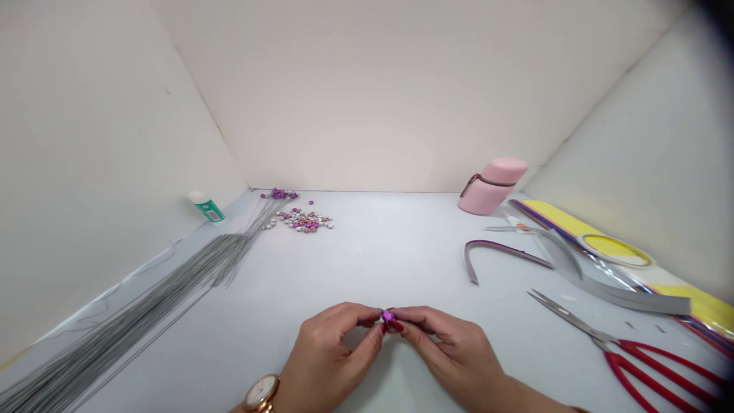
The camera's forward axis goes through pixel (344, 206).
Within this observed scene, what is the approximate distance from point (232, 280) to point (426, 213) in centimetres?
42.7

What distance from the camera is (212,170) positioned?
0.416 metres

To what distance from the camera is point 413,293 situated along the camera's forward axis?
26.4 cm

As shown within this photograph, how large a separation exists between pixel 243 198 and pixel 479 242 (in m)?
0.552

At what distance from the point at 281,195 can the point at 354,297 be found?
0.357 m

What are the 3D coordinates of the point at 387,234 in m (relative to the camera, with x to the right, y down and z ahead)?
(0.089, 0.077, 0.374)

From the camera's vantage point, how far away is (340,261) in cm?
31.3

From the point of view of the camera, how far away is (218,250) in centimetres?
32.5

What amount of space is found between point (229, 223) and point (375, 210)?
0.333 metres

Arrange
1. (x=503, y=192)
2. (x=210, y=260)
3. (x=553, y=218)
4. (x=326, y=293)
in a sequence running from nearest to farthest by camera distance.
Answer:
(x=326, y=293)
(x=210, y=260)
(x=503, y=192)
(x=553, y=218)

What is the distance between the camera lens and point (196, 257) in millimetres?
310

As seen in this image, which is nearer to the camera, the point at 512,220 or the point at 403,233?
the point at 403,233

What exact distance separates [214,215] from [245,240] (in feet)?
0.336

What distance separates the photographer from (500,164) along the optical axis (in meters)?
0.357

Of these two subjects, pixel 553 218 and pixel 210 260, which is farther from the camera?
pixel 553 218

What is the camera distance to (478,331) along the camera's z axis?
0.162 m

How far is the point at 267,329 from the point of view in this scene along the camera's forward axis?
0.732 feet

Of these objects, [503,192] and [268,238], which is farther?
[503,192]

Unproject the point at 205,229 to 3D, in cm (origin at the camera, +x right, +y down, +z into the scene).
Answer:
(-29.2, 6.3, 37.2)

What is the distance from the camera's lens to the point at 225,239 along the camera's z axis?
349 millimetres

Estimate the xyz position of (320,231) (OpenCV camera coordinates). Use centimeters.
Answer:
(-5.2, 7.0, 37.9)

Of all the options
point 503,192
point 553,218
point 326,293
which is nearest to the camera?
point 326,293

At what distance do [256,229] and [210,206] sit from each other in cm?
10.8
